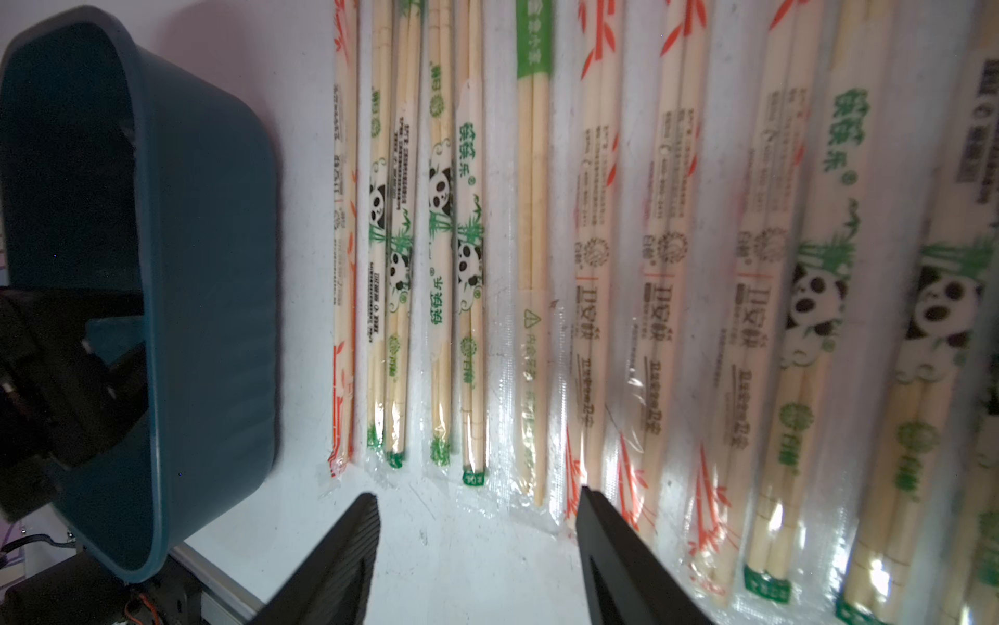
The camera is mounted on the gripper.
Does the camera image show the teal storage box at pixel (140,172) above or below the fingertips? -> above
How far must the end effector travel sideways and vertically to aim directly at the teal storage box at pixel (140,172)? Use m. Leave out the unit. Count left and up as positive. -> [0.133, 0.073]
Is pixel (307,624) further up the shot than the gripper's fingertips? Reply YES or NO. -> NO
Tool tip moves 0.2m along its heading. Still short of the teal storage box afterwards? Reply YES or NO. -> NO
